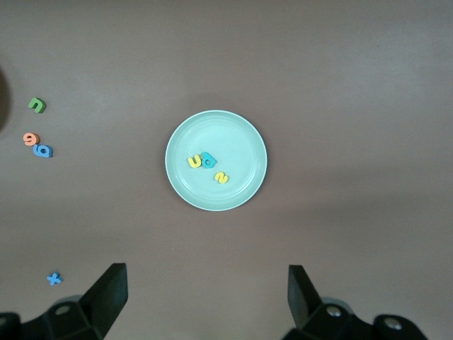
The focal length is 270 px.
Relative to where the gripper currently aims, the green plate at (x=241, y=135) lies 1.6 in to the right and 3.4 in up.
The approach depth from the fingertips to the green plate at (x=241, y=135) is about 15.3 in.
